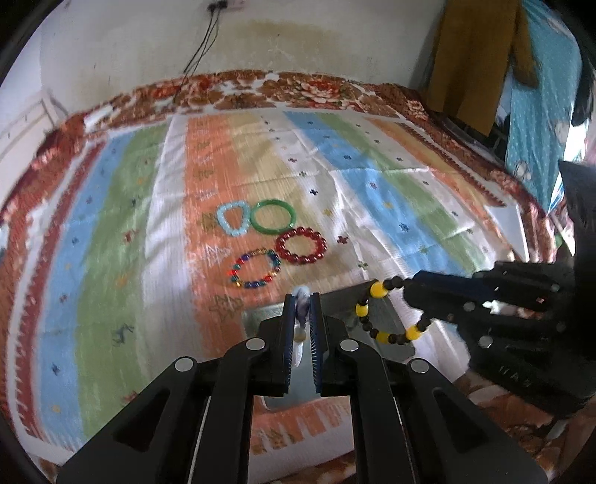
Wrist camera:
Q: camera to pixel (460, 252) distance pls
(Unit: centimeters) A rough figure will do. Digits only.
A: 37
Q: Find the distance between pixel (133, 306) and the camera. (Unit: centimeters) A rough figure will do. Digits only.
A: 22
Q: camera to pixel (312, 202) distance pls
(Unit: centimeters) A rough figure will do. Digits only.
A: 39
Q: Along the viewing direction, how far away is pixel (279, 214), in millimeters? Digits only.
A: 363
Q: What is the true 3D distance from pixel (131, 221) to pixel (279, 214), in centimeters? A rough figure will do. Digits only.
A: 25
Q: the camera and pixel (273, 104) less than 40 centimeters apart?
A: No.
